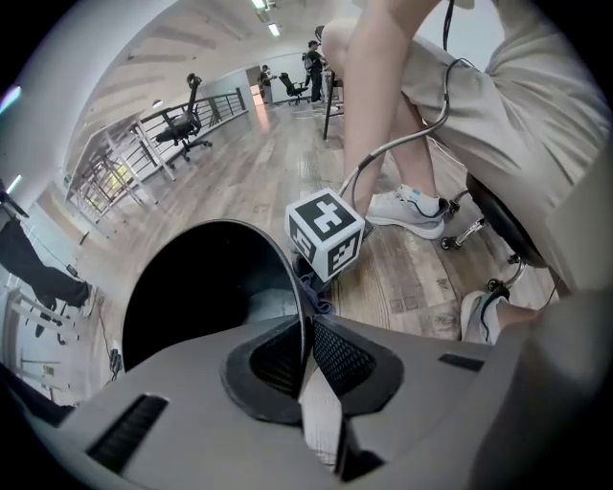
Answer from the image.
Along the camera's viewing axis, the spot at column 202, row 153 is 136.3 centimeters out.
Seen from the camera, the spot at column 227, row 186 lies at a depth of 70.4 centimeters.
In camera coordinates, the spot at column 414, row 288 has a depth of 30.4 centimeters.
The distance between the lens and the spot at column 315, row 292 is 26.9 centimeters.
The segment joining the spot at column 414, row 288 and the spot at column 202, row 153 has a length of 224.0 centimeters.
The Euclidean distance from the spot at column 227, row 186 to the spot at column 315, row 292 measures 75.4 centimeters.
